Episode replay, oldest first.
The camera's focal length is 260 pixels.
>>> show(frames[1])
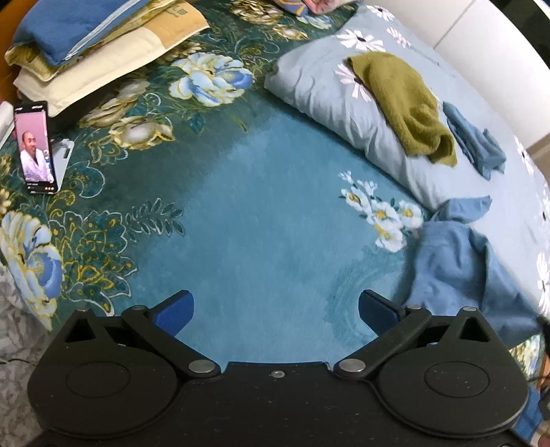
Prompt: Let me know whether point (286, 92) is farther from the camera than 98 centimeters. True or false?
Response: False

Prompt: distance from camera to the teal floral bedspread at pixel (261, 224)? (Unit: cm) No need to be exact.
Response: It's 42 centimeters away.

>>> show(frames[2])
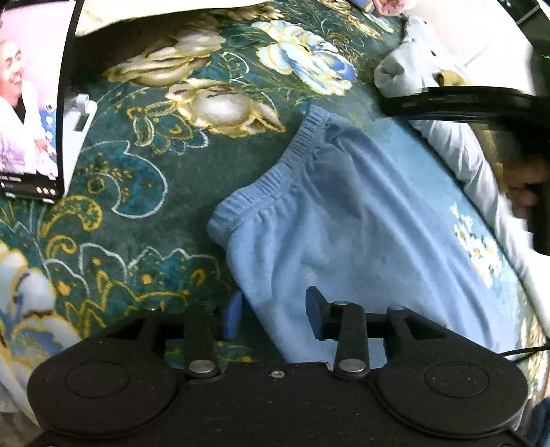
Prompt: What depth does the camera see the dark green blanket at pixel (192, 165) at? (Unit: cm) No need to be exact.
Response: Approximately 23 centimeters.

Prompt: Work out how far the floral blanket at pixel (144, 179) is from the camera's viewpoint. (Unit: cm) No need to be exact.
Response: Estimated at 20 centimeters.

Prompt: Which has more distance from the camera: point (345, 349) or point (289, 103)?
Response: I'd go with point (289, 103).

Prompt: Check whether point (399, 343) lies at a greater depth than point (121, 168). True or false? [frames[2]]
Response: False

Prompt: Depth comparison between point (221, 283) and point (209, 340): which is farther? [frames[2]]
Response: My answer is point (221, 283).

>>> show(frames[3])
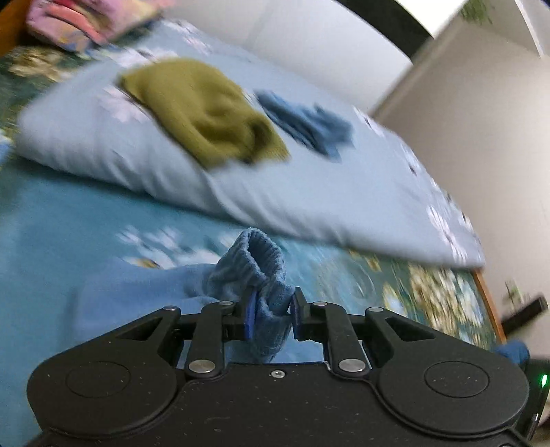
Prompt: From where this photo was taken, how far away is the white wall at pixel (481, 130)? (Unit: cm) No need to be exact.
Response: I'd say 183 centimeters.

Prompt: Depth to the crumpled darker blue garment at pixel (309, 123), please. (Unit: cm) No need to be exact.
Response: 61 centimeters.

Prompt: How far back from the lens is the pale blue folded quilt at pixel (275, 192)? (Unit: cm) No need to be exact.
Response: About 43 centimeters from the camera.

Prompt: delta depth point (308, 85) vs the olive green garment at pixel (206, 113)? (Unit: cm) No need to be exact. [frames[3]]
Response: Roughly 72 centimeters farther from the camera.

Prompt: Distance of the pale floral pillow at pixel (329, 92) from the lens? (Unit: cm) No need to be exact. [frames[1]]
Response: Roughly 48 centimeters from the viewpoint.

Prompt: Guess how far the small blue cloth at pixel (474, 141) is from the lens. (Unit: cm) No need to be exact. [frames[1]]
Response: I'd say 59 centimeters.

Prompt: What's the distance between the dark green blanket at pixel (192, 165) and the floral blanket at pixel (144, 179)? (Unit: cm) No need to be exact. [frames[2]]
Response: About 5 centimeters, straight-line.

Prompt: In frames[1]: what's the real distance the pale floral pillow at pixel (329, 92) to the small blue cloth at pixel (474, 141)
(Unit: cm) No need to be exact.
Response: About 52 centimeters.

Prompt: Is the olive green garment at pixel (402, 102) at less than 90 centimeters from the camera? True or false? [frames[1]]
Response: True

